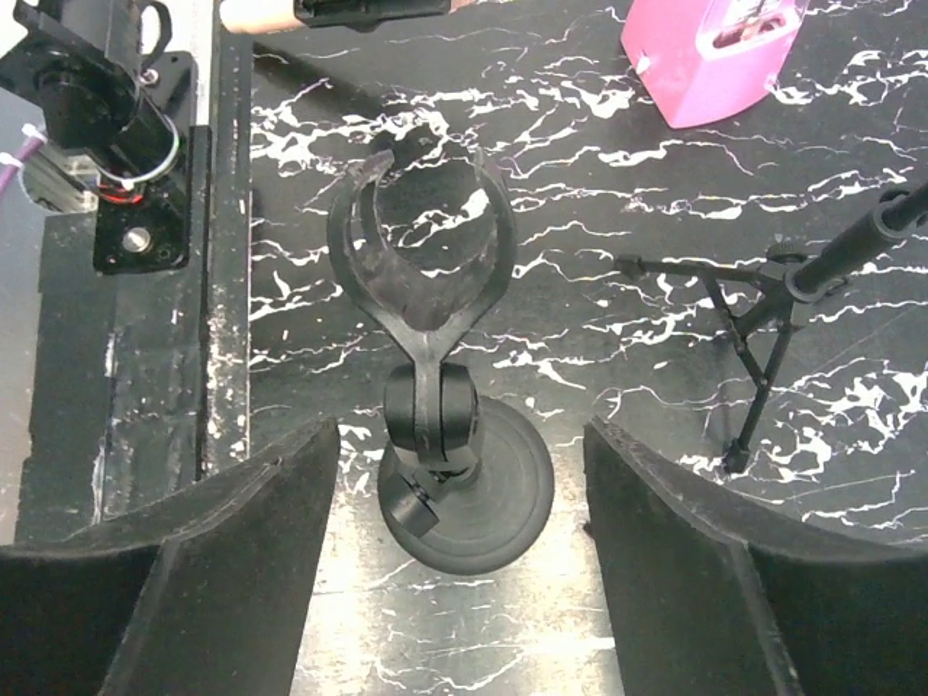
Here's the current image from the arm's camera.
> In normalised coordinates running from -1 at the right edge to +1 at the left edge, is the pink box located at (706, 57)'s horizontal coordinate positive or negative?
negative
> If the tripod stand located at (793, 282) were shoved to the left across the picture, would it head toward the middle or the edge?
the middle
